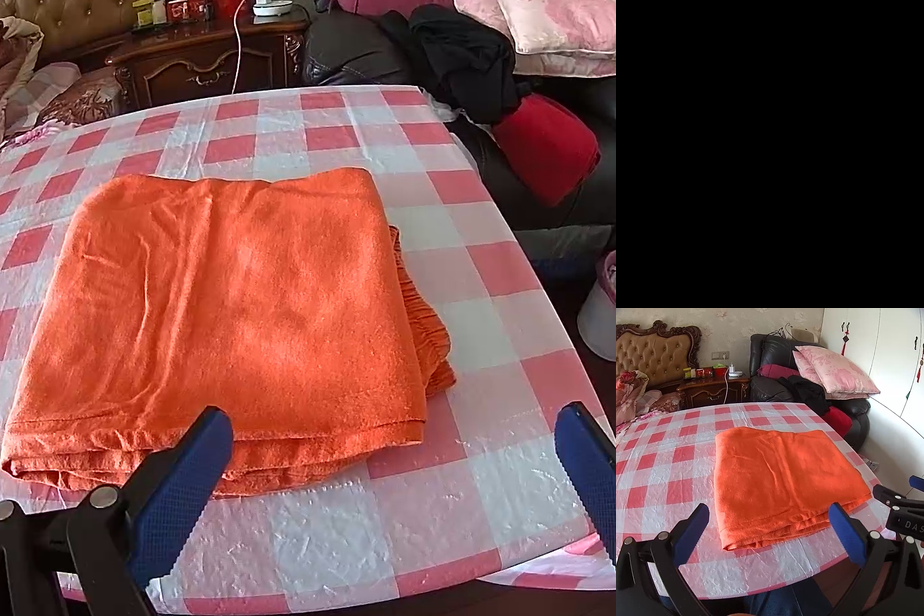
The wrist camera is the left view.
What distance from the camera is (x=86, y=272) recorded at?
28.7 cm

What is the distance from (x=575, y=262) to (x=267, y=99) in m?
0.83

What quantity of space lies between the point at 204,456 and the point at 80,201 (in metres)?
0.41

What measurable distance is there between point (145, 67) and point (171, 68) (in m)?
0.08

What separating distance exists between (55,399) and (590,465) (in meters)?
0.28

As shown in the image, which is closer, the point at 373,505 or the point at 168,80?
the point at 373,505

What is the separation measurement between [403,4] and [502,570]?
107.8cm

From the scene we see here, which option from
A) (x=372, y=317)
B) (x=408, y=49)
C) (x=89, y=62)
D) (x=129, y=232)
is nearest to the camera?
(x=372, y=317)

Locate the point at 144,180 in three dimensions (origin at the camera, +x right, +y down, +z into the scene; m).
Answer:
(-0.153, -0.112, 0.347)

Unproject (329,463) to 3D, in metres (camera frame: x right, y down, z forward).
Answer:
(0.009, 0.077, 0.197)

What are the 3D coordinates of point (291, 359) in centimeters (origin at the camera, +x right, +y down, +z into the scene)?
(-0.9, 2.8, 22.7)

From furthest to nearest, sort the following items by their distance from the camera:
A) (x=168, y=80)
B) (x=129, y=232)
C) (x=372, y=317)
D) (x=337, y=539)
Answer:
(x=168, y=80), (x=129, y=232), (x=372, y=317), (x=337, y=539)

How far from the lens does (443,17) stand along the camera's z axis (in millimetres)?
672

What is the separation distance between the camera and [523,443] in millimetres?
211

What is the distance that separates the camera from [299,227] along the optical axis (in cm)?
29.5

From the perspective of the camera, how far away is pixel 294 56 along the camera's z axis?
999mm

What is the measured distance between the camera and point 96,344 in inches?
9.99

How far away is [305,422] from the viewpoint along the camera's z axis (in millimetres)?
197

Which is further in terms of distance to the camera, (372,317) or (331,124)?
(331,124)

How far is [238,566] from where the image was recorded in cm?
18.6

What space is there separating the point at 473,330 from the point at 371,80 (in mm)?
564

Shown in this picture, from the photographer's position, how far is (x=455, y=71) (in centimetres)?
65.4

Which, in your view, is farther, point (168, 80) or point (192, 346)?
point (168, 80)
